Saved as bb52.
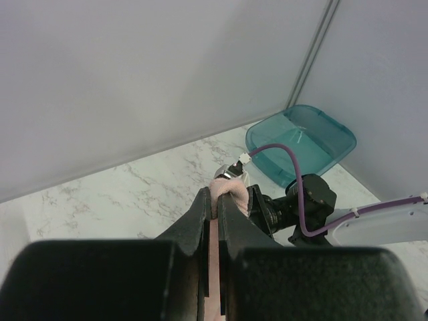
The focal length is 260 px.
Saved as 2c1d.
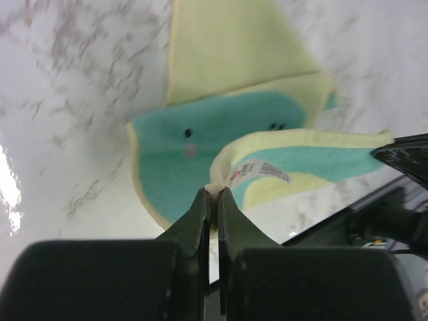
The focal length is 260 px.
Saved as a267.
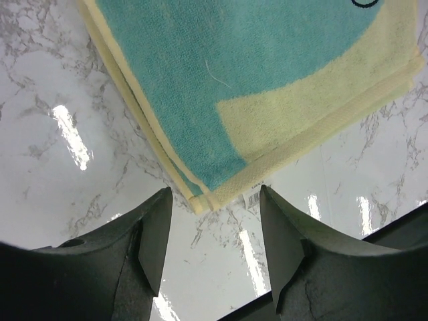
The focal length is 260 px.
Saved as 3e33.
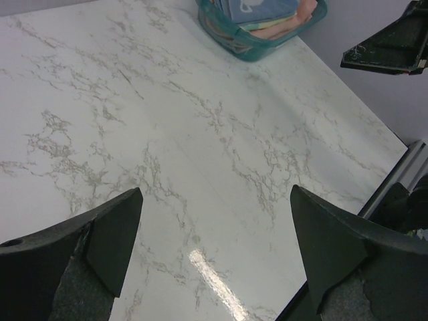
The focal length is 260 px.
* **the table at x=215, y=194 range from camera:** 45.2 cm
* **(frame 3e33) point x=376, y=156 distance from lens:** 62.6 cm
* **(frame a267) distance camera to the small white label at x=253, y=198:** 22.9 cm
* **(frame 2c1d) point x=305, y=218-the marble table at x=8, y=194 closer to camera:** The marble table at x=8, y=194
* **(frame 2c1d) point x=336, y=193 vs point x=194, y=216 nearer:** Point x=194, y=216
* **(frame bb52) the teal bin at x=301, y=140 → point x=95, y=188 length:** 68.6 cm
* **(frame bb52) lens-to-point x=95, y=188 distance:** 67.8 cm
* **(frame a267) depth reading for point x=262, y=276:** 25.8 cm
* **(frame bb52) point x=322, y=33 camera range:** 84.0 cm
